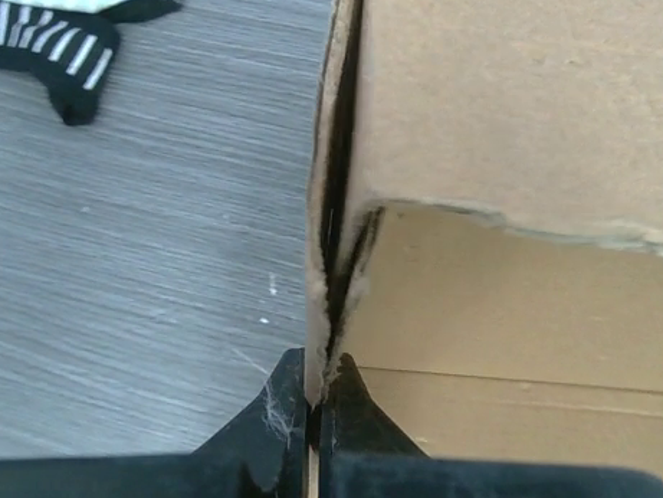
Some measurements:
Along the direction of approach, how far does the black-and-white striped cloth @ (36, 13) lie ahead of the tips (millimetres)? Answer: about 196 mm
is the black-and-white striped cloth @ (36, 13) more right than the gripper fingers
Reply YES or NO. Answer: NO
